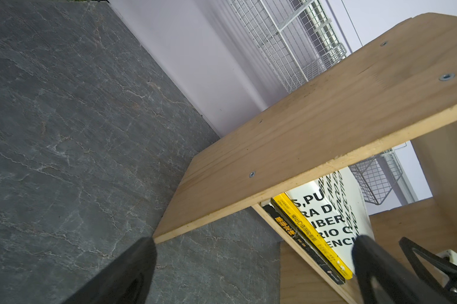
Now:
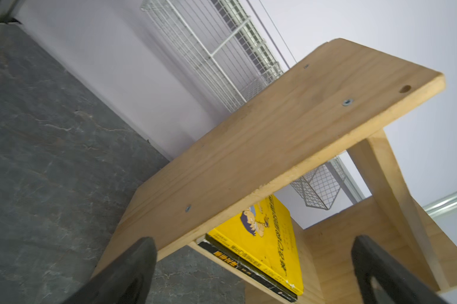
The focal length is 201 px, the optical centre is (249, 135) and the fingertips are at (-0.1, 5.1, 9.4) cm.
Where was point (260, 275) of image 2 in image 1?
[314, 249]
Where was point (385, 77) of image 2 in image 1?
out of view
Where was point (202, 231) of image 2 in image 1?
[269, 194]
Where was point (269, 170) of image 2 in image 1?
[346, 143]
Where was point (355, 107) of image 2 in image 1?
out of view
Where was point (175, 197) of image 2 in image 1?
[236, 164]
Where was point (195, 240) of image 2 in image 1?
[260, 203]
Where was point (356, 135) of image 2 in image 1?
out of view
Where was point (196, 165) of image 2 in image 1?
[256, 138]
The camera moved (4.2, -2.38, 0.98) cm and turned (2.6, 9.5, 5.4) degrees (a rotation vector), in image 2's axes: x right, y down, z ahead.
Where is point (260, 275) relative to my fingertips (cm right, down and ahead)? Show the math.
Match in image 1: (314, 249)
Lens distortion: small
With the camera's turn undone = (314, 249) rotated by (-2.6, -9.5, -5.4) degrees = (290, 251)
Disparity in x = 290 − 260 = 30 px
Pixels from centre = 290 − 249 = 41 px
Depth = (focal length × move right − pixels from centre × move ahead) / disparity = (201 × 4.2 − 41 × 0.98) / 30 = (844.2 − 40.18) / 30 = 804.02 / 30 = 26.8 cm
Right of the camera ≈ 1.4 cm
Down from the camera ≈ 17.5 cm
From the fingertips = (right, down, depth) − fingertips = (1.4, 17.5, 26.8) − (-0.1, 5.1, 9.4) = (1.5, 12.4, 17.4) cm
Between the fingers? no
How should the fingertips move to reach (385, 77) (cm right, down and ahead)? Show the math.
Match in image 1: out of view, so can't triangulate
Estimated depth ≈ 18.1 cm
Right of the camera ≈ 12.2 cm
Down from the camera ≈ -5.0 cm
From the fingertips = (right, down, depth) − fingertips = (12.2, -5.0, 18.1) − (-0.1, 5.1, 9.4) = (12.3, -10.1, 8.7) cm
Between the fingers? no
